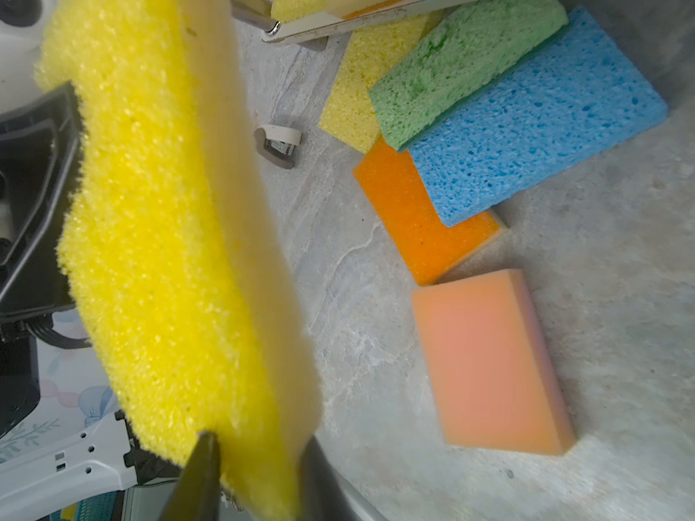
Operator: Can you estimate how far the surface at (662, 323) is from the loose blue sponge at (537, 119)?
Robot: 122mm
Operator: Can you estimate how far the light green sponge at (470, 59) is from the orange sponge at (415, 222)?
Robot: 112mm
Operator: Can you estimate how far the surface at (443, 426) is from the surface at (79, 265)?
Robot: 264mm
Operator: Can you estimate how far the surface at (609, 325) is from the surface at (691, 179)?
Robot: 82mm
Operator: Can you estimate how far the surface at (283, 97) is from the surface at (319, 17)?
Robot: 142mm
